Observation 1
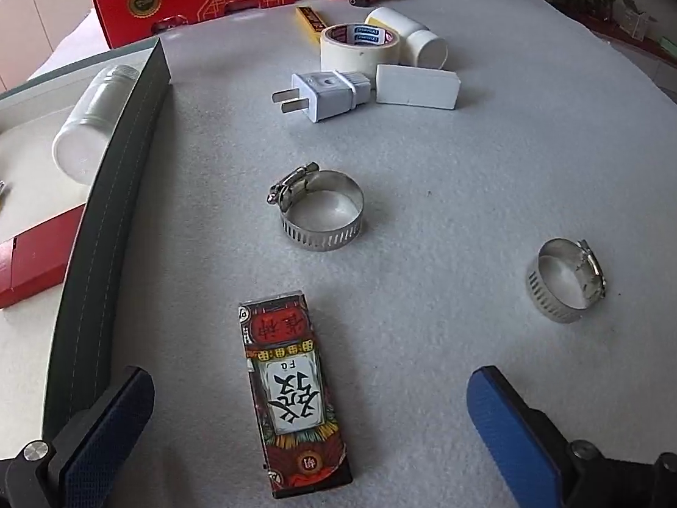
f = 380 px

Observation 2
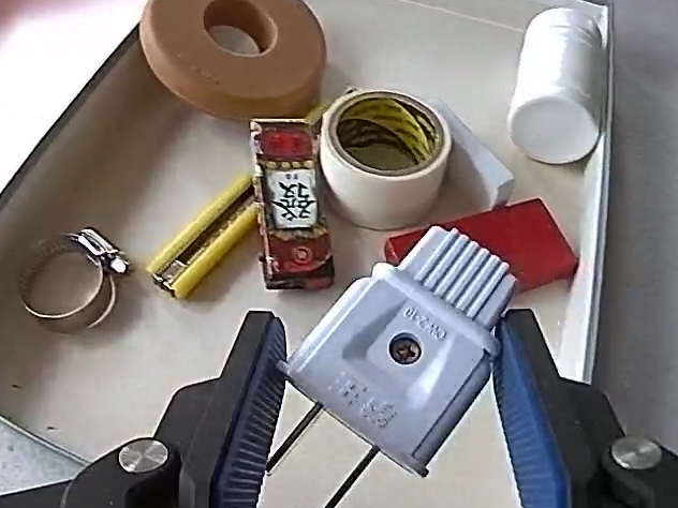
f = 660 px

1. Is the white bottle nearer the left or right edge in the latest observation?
Right.
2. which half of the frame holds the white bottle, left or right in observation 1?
Left.
